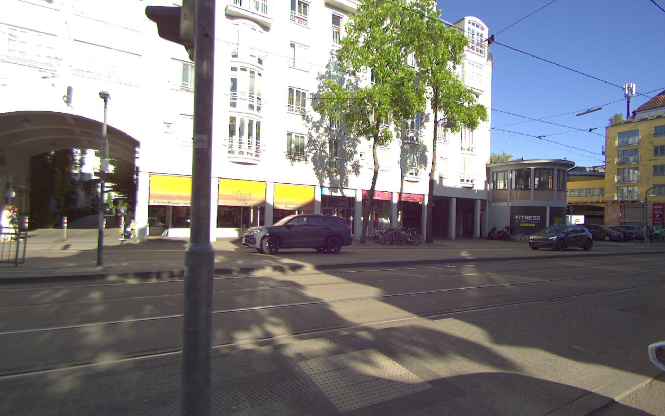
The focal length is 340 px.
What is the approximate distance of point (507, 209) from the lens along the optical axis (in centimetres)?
2985

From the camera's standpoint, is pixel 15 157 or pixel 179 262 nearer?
pixel 179 262

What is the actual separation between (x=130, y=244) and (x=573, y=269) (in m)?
18.0

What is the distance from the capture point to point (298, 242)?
14269mm

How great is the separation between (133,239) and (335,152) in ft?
42.4

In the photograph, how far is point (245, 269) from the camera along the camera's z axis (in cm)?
940

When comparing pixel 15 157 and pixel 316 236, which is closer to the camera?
pixel 316 236

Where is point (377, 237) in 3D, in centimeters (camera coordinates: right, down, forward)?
(273, 164, 2186)

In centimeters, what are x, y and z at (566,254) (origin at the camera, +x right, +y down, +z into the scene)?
(1114, 206, 1642)

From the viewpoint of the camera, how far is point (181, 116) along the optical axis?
1891mm

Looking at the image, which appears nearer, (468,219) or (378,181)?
(378,181)

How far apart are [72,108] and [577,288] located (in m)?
21.0

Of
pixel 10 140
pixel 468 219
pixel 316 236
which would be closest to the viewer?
pixel 316 236

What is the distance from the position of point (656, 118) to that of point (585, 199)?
558 inches

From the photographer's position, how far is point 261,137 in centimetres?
2044

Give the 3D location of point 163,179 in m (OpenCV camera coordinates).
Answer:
(-8.96, -1.55, 17.78)

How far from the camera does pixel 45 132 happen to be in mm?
20279

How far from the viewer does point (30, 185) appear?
23.8 metres

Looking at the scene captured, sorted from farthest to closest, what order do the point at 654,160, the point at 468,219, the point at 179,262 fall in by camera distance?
the point at 654,160 → the point at 468,219 → the point at 179,262

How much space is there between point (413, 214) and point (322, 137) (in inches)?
705

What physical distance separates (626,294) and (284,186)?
681 inches

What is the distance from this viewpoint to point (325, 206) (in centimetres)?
2623

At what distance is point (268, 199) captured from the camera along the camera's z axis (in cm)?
2067
